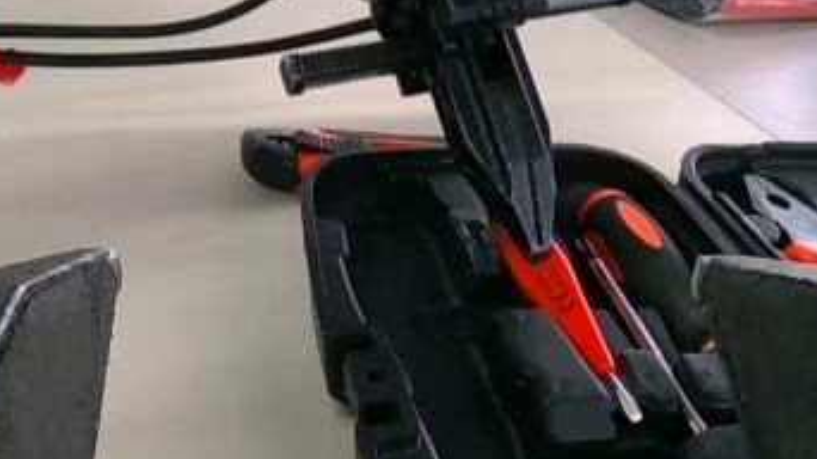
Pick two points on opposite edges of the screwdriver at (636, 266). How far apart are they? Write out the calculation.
Actual span ≈ 2.3 cm
Opposite edges: (618, 282), (670, 239)
Span in pixels = √((670 - 618)² + (282 - 239)²) = 67 px
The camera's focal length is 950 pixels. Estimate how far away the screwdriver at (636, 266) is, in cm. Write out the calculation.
Distance from the camera = focal length × actual span / span in pixels = 950 × 2.3 / 67 = 32.6 cm
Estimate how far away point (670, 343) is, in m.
0.282
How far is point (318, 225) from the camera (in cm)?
30.0
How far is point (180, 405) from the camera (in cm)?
26.5
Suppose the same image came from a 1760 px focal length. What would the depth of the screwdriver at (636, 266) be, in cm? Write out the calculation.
Distance from the camera = focal length × actual span / span in pixels = 1760 × 2.3 / 67 = 60.4 cm
